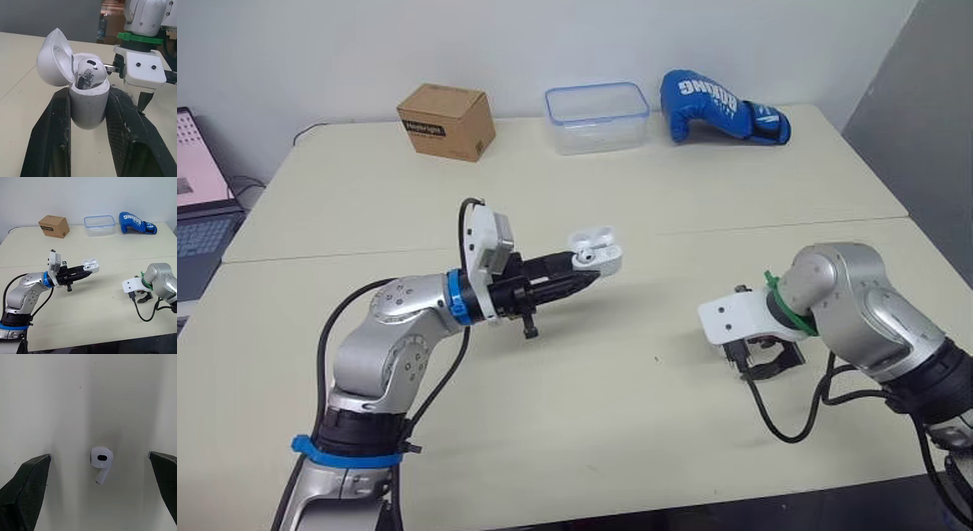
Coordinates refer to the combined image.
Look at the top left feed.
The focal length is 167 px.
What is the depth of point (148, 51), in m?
0.25
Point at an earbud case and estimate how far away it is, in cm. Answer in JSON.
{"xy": [87, 105], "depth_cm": 7.8}
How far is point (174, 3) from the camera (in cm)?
22.8
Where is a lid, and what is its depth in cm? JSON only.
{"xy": [52, 59], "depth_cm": 7.6}
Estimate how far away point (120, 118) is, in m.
0.07
